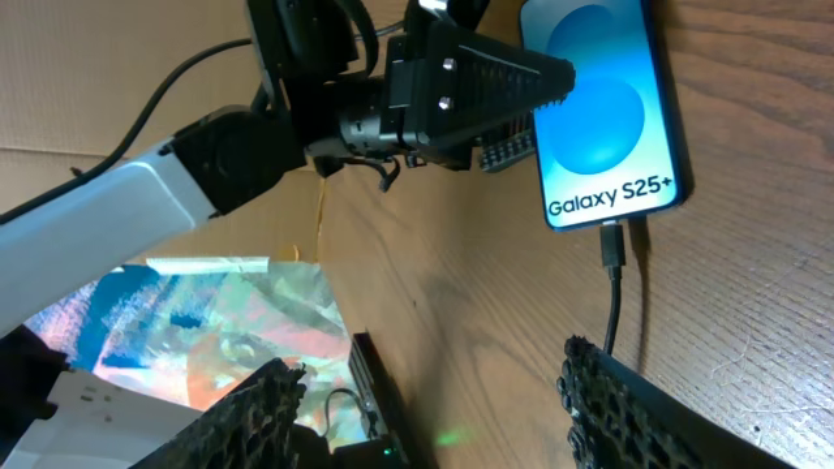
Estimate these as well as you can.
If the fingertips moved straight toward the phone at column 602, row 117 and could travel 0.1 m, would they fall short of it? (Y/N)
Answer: Y
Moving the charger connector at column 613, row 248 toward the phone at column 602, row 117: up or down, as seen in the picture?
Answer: up
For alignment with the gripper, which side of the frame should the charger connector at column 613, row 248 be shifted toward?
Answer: left
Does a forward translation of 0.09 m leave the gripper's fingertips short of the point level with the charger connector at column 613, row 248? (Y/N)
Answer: Y
